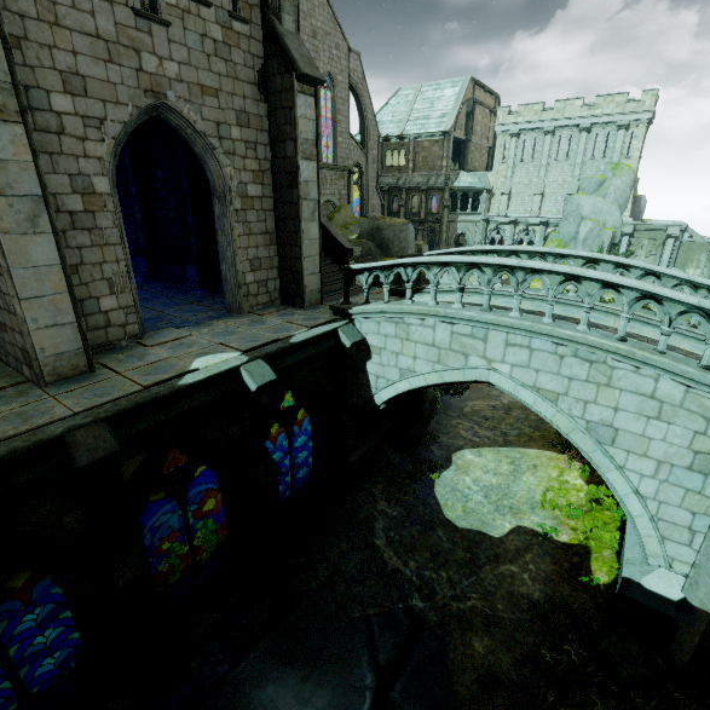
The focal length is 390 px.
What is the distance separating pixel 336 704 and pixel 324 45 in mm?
39635

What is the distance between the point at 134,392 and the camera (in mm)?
6780

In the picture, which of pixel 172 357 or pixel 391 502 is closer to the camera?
pixel 172 357

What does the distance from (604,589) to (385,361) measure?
25.7 feet

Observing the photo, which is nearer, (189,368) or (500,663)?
(189,368)

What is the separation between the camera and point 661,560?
799 centimetres

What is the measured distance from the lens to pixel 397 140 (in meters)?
45.1

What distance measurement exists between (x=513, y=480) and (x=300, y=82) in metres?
13.8

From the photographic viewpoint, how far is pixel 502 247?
1100cm

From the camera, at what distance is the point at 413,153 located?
4422 cm

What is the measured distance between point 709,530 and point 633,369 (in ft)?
10.5

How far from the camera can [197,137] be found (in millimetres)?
9263

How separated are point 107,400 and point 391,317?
6527 millimetres

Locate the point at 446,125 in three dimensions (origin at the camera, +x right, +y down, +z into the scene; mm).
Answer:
(9933, -24812, 41245)

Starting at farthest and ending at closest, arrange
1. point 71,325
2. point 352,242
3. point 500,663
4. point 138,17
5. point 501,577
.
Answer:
point 352,242
point 501,577
point 500,663
point 138,17
point 71,325

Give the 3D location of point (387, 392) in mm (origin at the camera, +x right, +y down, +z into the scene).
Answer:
(942, 1061, 11059)

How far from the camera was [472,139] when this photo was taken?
1800 inches

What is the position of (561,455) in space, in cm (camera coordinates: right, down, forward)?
(765, 369, 1413)

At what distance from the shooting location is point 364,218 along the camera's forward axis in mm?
36468

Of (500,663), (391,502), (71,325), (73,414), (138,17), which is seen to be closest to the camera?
(73,414)

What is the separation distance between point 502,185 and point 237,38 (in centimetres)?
3923

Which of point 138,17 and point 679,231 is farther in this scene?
point 679,231

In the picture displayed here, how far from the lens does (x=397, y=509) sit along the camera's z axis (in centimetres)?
1214
